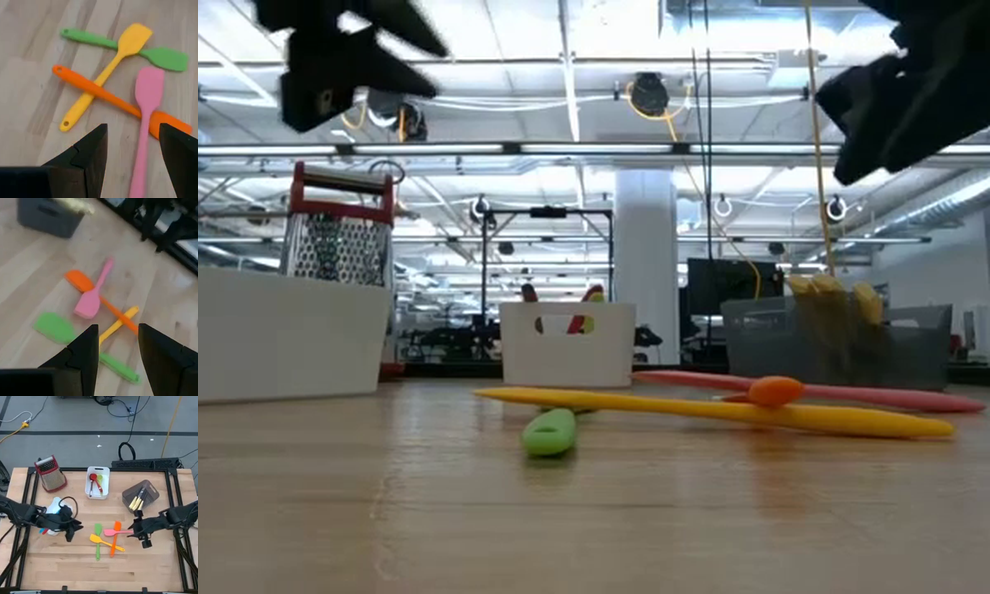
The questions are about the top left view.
Query: Which way to the pink blade at pixel (149, 87) from the tool tip, left or right?
Result: right
Query: what's the forward distance to the pink blade at pixel (149, 87) from the fingertips along the gripper's axis
Answer in centimeters.
Result: 14.4 cm
